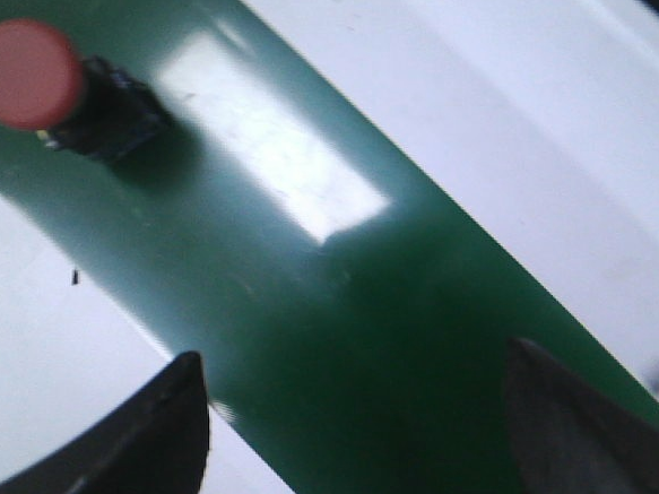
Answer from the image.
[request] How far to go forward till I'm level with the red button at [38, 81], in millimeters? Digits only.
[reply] 84
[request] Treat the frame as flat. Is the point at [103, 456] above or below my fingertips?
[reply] below
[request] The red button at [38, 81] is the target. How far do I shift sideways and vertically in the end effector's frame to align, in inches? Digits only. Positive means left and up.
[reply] +4.0, +2.2
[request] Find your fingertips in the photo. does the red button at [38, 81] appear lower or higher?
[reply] higher
